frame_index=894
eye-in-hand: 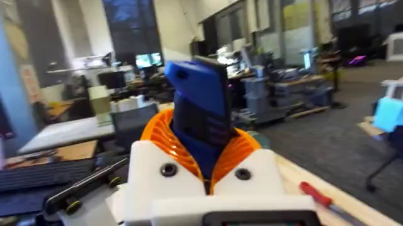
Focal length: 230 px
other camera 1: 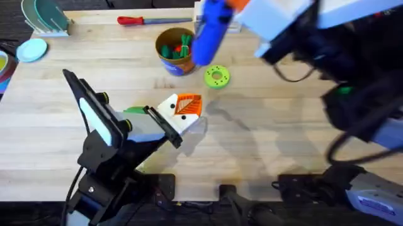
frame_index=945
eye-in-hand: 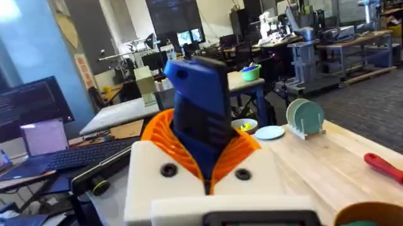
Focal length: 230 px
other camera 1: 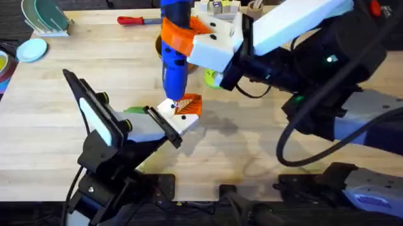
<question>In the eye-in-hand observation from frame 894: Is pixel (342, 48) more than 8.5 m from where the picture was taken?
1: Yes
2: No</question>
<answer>2</answer>
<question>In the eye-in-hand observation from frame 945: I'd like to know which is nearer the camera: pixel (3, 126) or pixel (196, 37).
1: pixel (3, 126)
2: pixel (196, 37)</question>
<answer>1</answer>
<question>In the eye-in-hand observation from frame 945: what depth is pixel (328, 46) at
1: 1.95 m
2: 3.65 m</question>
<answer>2</answer>
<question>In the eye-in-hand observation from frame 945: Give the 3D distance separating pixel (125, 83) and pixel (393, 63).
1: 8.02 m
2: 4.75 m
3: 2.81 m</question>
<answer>2</answer>
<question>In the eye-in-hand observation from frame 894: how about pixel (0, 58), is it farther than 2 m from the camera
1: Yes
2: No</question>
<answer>1</answer>
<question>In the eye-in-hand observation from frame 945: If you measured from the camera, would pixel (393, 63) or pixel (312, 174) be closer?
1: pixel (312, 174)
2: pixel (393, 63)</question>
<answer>1</answer>
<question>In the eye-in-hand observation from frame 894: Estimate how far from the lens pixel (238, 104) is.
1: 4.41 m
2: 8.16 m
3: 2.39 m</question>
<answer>1</answer>
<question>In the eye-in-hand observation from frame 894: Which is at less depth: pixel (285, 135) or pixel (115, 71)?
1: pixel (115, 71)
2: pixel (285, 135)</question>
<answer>2</answer>
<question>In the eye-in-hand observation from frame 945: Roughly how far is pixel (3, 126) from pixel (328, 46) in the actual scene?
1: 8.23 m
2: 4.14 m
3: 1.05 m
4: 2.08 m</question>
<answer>2</answer>
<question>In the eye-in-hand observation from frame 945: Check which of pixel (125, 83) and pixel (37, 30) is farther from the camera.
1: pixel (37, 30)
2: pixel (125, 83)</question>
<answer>2</answer>
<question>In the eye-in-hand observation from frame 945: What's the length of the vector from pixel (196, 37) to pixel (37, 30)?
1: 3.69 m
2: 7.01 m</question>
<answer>1</answer>
